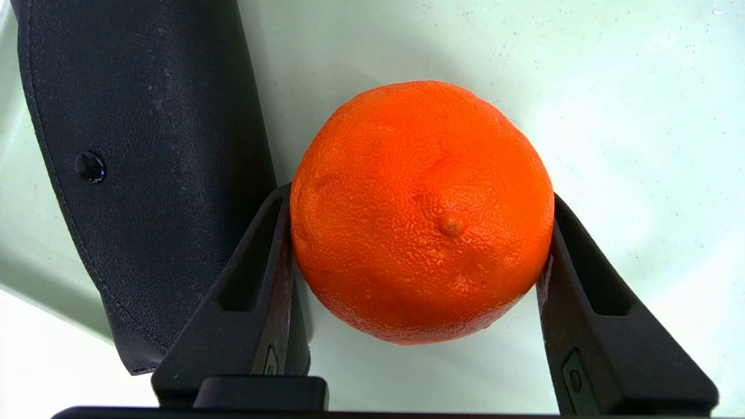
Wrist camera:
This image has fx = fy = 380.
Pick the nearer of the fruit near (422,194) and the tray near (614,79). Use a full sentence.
In the depth comparison of the fruit near (422,194) and the tray near (614,79), the closer one is the fruit.
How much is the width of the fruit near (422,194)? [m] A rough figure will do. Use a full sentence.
The span of the fruit near (422,194) from edge to edge is 0.06 meters.
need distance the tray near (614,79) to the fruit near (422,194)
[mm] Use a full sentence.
Measured point to point, the tray near (614,79) and the fruit near (422,194) are 109 millimeters apart.
